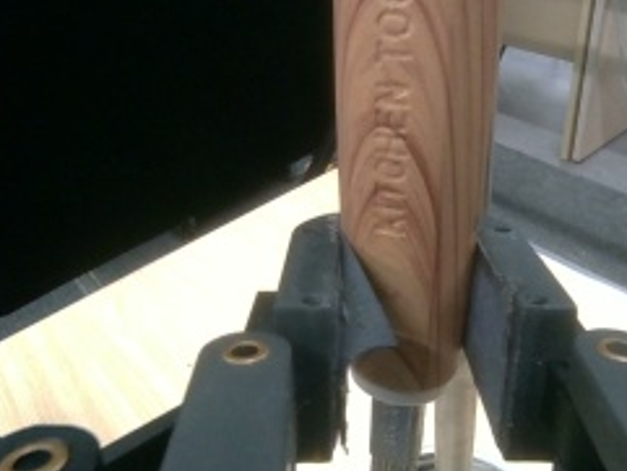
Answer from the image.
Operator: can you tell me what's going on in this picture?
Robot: a gripper is holding a brown handle with raised lettering and a wavy grain pattern, seen up close. behind it there's a pale, brightly lit tabletop, with a big black area on the left and a grey floor on the right.
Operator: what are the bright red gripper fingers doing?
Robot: the gripper fingers are actually dark grey or black, and they're holding a handle between them.
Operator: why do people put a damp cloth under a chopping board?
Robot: it stops the board from sliding around while you cut.
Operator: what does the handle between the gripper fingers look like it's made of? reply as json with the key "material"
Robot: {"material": "wood"}
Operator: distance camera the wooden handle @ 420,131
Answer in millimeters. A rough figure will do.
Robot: approximately 83 mm
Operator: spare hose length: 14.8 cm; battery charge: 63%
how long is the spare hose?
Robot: the spare hose is 14.8 cm long.
